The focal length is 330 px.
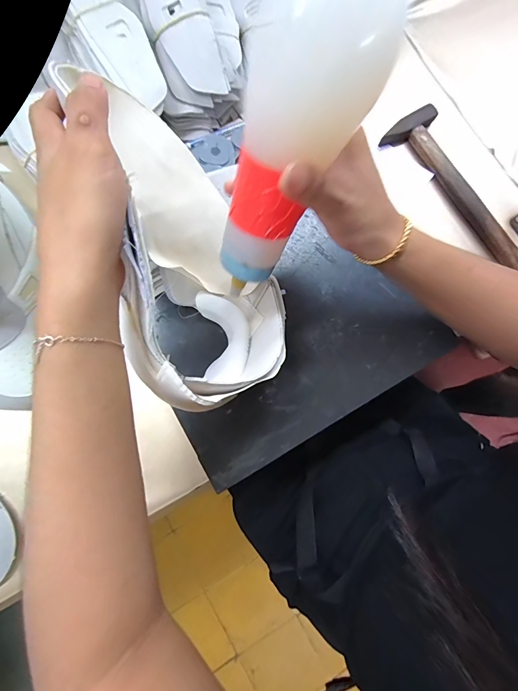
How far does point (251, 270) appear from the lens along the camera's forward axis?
25.3 centimetres

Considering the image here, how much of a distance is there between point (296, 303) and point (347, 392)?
0.360ft

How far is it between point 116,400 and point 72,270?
7.5 cm

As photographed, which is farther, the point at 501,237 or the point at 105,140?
the point at 501,237

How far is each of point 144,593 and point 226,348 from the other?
8.09 inches

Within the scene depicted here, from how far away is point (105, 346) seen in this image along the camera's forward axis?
18.3 centimetres

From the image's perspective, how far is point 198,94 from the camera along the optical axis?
371mm

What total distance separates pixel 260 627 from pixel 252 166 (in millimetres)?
1273

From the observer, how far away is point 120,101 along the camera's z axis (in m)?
0.253

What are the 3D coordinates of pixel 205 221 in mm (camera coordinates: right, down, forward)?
(-49, -115, 310)

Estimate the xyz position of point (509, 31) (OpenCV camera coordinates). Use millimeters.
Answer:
(377, -472, 501)

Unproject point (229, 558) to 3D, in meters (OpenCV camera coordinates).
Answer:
(-0.093, 0.681, 1.064)

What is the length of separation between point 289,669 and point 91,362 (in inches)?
50.95

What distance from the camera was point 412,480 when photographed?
1.171ft

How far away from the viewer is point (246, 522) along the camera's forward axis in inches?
19.68

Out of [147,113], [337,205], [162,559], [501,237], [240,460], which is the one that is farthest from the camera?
[162,559]

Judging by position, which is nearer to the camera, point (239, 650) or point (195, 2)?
point (195, 2)

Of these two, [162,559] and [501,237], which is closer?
[501,237]

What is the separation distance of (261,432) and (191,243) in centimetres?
19.7

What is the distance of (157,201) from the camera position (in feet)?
0.928

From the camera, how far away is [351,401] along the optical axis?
34.9 centimetres

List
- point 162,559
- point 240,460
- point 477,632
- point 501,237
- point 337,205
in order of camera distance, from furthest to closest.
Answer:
point 162,559
point 501,237
point 240,460
point 337,205
point 477,632

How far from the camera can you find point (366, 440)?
42.0 centimetres
